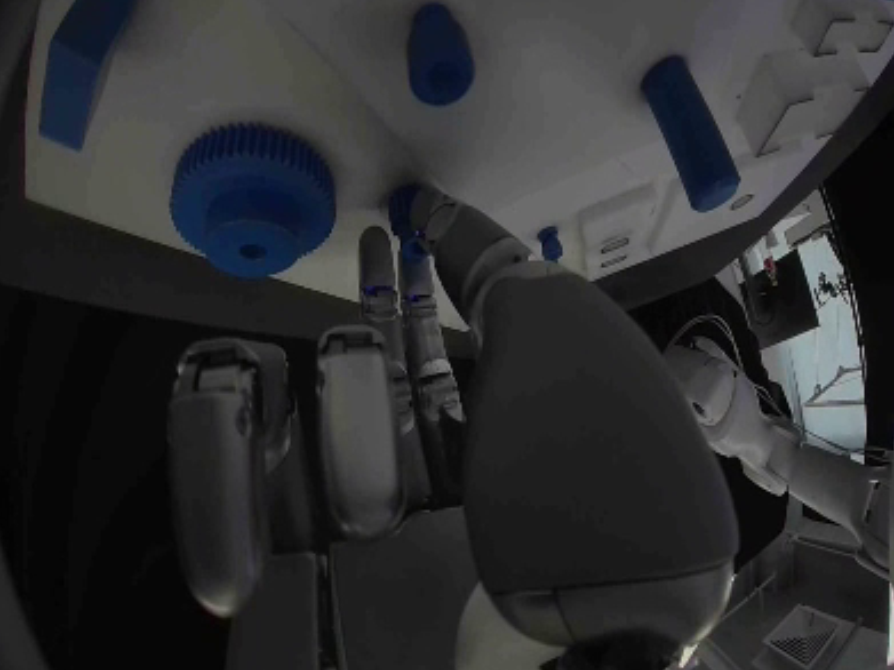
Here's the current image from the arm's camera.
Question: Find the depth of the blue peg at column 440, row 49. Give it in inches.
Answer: 2 in.

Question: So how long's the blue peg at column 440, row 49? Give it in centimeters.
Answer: 2 cm.

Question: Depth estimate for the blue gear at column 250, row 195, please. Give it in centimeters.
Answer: 7 cm.

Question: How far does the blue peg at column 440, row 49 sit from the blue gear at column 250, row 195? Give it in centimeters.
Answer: 7 cm.

